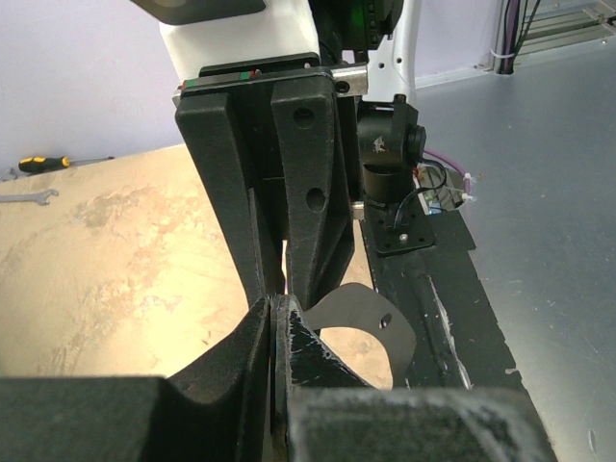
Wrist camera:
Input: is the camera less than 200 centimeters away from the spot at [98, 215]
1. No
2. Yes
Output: 2
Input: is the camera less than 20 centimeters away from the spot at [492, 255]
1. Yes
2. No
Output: 2
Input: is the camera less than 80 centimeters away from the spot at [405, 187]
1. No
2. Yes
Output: 2
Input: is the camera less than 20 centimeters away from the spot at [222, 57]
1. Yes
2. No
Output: 1
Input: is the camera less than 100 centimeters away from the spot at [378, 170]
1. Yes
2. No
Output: 1
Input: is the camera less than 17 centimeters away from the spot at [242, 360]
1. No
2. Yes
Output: 2
